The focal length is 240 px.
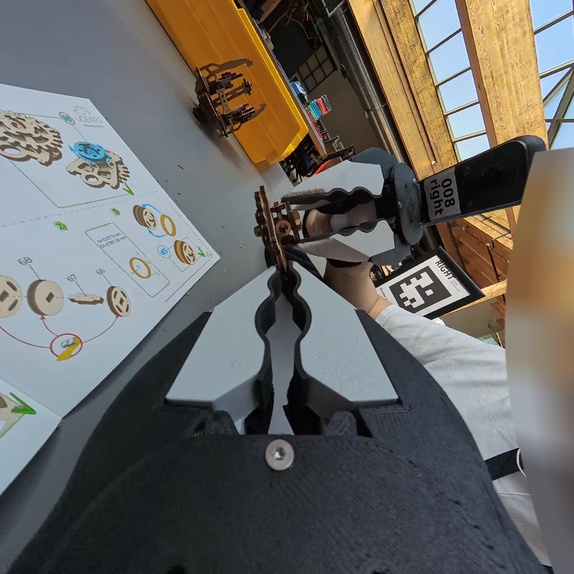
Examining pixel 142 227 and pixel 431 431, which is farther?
pixel 142 227

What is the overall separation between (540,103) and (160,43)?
5.042 m

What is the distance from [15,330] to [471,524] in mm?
142

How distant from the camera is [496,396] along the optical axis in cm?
30.1

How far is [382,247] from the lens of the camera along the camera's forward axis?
0.191m

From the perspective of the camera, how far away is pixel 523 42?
293.3cm

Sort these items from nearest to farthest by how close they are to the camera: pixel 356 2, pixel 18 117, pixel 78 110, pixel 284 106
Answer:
pixel 18 117 → pixel 78 110 → pixel 284 106 → pixel 356 2

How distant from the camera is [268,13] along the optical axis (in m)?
4.864

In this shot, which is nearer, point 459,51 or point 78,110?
point 78,110

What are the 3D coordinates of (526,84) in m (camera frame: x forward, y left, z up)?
(3.130, -3.106, 2.632)

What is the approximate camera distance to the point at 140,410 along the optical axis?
6.2cm

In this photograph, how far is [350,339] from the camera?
0.270ft

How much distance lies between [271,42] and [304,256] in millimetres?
6803

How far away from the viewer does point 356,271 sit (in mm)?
328

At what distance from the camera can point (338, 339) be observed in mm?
82

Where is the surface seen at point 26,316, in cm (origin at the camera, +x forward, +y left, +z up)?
(9.3, 10.0, -1.1)

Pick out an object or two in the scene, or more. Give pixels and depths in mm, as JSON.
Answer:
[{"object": "yellow bin", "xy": [276, 127], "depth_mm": 395}, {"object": "round wooden hub", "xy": [284, 224], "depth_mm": 136}, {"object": "flat wooden gear plate", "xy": [266, 217], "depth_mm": 135}, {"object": "partly built wooden model", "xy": [223, 99], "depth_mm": 299}, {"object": "open instruction booklet", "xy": [77, 248], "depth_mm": 120}]

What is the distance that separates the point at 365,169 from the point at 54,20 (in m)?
0.257
